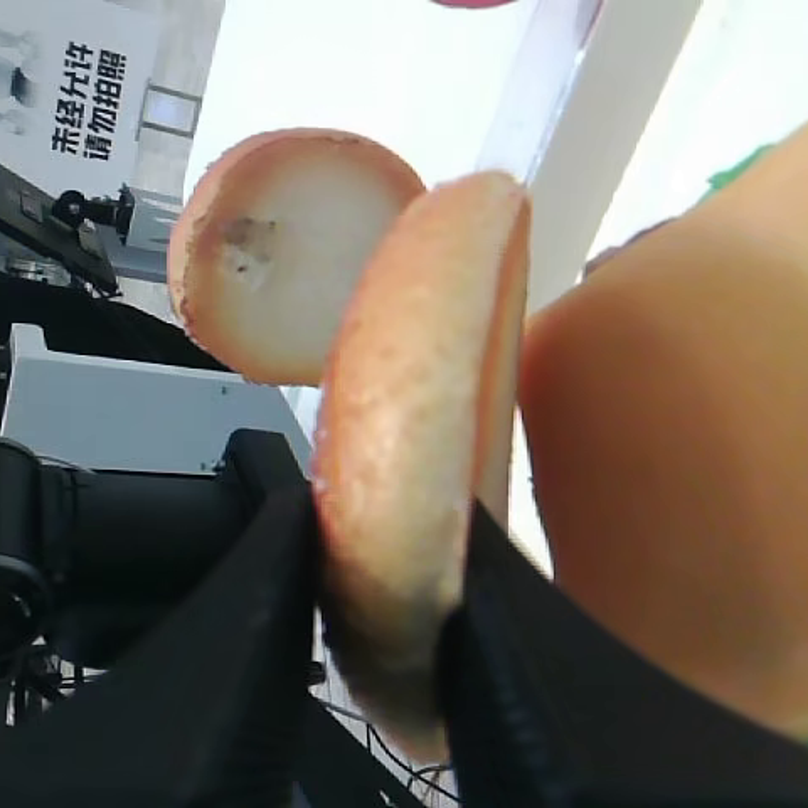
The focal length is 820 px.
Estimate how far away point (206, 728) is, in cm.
6.3
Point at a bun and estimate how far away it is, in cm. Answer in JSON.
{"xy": [283, 219], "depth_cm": 27.5}
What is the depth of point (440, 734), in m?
0.110
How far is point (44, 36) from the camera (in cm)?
276.4
